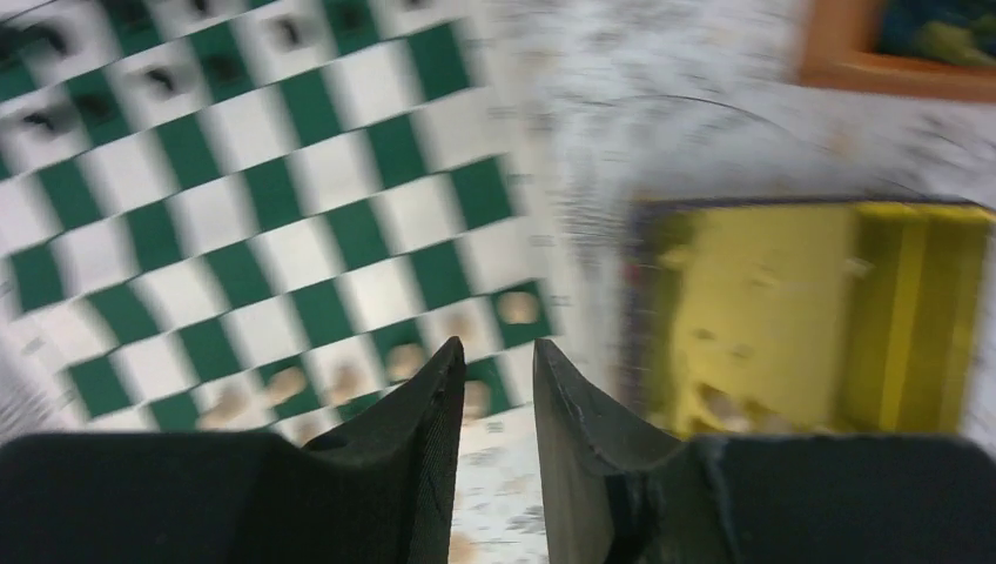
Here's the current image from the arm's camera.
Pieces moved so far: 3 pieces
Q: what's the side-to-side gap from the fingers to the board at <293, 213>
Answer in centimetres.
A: The left-right offset of the board at <293, 213> with respect to the end effector is 11.8 centimetres left.
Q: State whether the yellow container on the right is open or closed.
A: Open at the top
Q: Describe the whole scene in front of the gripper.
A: A green and white checkered board lies on a pale, marbled surface, with dark pieces along its far side and light pieces along its near side. To the right is a yellow container with a few small items in it, and part of an orange-brown frame shows in the top corner. Two dark gripper fingers reach in from the bottom, and the view is somewhat blurry.
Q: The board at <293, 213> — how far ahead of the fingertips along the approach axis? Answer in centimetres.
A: The approach-axis offset between the TCP and the board at <293, 213> is 13.5 centimetres.
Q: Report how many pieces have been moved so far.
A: 3 pieces
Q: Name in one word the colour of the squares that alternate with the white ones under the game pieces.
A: Green
